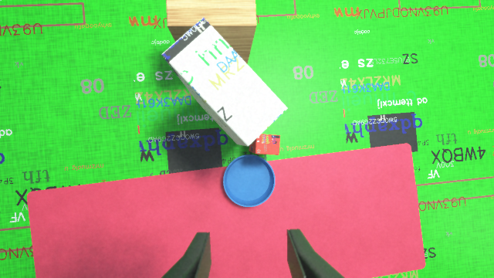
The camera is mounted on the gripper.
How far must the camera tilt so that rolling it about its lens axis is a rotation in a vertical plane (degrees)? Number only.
85
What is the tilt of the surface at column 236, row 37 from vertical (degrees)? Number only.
0
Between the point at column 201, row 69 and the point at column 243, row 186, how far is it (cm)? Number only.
25
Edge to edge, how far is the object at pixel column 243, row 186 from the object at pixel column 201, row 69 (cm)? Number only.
2
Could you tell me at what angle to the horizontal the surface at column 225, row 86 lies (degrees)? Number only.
0
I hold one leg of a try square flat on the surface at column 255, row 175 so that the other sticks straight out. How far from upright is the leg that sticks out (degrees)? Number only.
0
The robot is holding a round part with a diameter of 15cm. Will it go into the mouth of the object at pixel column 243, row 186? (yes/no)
No
